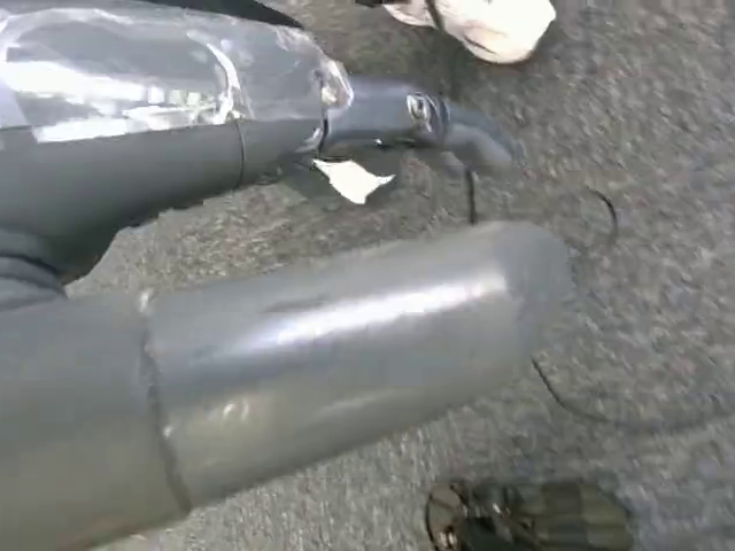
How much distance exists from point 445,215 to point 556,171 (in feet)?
0.398

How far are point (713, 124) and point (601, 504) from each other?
1.097 ft

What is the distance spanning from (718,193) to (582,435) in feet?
0.776

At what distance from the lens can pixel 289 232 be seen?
65.2cm

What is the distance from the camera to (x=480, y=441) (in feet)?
1.604

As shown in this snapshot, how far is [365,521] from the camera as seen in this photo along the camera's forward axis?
0.570m

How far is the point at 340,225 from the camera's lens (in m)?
0.604

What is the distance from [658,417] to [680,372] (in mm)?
43

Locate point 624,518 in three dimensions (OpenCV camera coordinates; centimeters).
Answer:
(22.0, 20.9, 40.2)

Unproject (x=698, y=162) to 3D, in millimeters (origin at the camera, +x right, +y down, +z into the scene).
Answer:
(273, -93, 385)

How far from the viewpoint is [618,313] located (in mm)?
418

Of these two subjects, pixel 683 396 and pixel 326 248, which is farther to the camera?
pixel 326 248

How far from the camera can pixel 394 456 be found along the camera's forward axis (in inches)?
21.55

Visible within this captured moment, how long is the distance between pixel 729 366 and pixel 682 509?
125mm

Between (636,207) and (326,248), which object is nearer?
(636,207)

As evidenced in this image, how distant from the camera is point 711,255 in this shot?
378 millimetres

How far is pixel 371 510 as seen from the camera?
1.856ft

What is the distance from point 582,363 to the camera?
0.434m

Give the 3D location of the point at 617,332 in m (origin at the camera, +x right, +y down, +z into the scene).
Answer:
(0.221, 0.050, 0.418)

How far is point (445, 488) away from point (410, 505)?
57mm

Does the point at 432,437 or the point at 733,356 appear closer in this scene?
the point at 733,356
